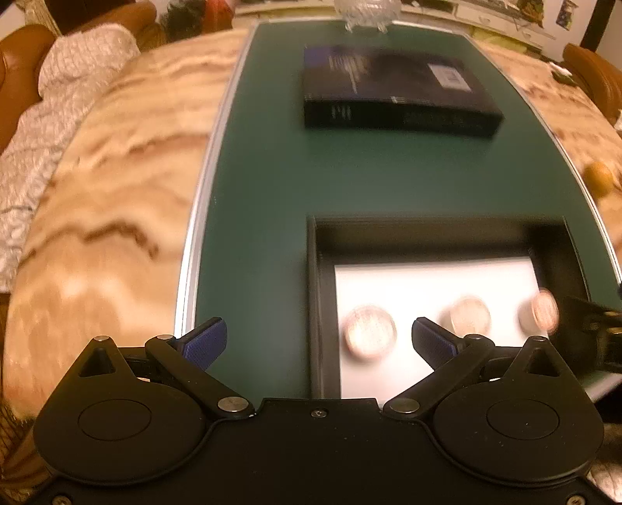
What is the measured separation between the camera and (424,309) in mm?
240

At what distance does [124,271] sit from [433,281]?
32.1 cm

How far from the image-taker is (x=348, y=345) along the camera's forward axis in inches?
8.11

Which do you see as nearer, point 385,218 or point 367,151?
point 385,218

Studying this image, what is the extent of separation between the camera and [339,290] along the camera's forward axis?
249mm

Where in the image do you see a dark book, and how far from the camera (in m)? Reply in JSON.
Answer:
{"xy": [393, 89], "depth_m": 0.312}

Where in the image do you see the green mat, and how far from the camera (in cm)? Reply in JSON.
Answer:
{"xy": [264, 187], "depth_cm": 30.2}

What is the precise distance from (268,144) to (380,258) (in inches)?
7.54

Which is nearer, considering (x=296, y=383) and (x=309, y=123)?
(x=296, y=383)

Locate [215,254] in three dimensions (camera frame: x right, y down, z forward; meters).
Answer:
(-0.098, 0.004, 0.267)

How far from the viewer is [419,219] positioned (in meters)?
0.216

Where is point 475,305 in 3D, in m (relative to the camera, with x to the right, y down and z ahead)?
(0.132, 0.047, 0.217)

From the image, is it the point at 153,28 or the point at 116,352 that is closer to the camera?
the point at 116,352

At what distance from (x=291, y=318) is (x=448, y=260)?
156 millimetres

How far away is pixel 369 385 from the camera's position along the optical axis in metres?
0.212

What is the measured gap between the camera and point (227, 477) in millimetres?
38

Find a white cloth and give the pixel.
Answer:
[58, 117]

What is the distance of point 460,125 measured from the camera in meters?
0.329

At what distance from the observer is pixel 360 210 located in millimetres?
288

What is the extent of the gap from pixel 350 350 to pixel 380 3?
639mm

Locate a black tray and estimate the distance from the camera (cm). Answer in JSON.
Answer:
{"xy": [317, 295], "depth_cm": 19.4}
